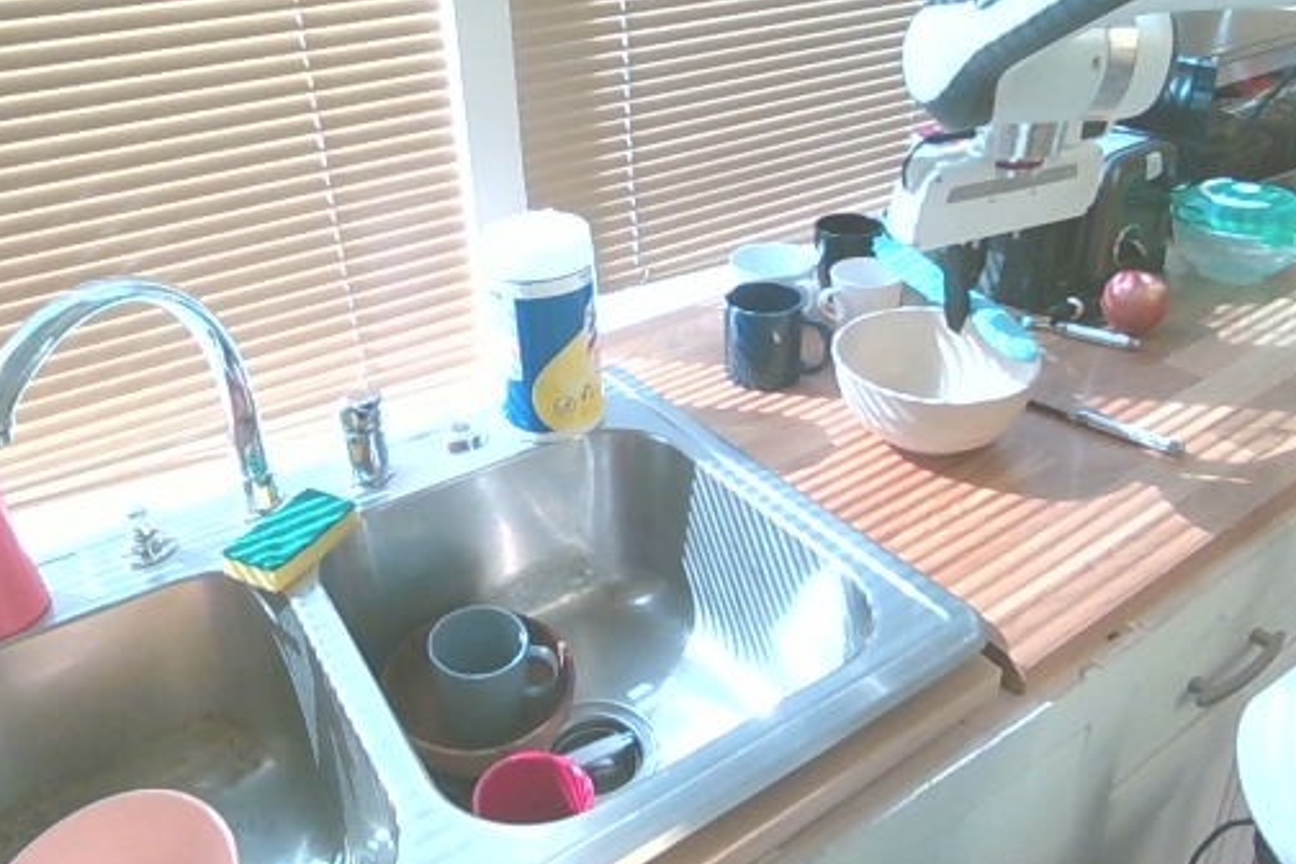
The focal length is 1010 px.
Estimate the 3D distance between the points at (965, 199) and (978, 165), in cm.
2.9
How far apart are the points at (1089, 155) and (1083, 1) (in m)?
0.34
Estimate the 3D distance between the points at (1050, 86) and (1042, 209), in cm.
22.0
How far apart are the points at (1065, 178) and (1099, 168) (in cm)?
3.0
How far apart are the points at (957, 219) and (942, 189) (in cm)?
3.7
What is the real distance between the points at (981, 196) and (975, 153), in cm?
3.8
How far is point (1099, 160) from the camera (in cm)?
84.1
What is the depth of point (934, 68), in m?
0.66
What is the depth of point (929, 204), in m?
0.80
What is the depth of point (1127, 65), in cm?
65.4
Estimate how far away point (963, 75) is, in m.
0.64
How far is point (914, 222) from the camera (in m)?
0.80
